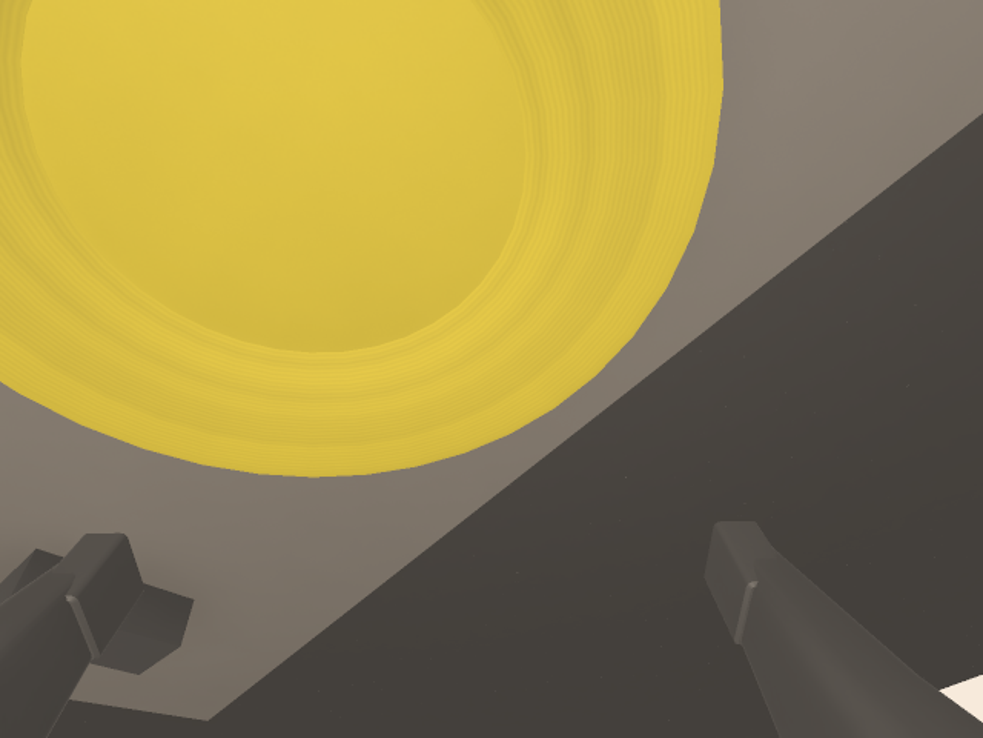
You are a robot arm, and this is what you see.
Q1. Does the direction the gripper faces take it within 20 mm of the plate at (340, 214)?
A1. No.

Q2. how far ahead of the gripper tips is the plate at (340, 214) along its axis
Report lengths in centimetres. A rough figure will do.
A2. 11 cm in the pointing direction.

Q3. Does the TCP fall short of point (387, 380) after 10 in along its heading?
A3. No.

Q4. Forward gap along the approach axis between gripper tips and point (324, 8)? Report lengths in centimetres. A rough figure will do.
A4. It's 9 cm.

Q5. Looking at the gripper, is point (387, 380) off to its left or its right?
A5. Left for point (387, 380).

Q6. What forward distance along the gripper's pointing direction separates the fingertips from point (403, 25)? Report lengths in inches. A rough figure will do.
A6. It's 4 in.

